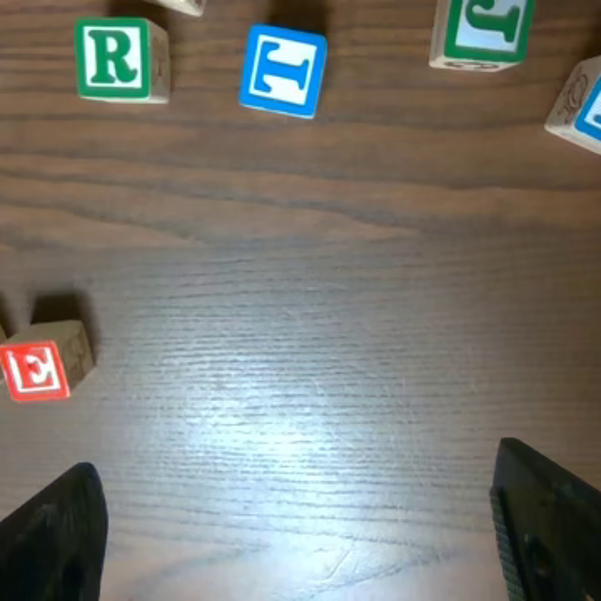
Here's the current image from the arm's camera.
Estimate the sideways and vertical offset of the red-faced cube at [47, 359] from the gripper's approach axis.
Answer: 11.1 cm left, 6.0 cm down
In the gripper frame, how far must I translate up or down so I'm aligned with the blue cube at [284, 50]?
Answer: 7.1 cm up
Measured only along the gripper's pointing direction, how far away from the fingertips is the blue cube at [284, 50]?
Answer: 15.5 cm
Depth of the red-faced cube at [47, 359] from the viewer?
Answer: 25.3 cm
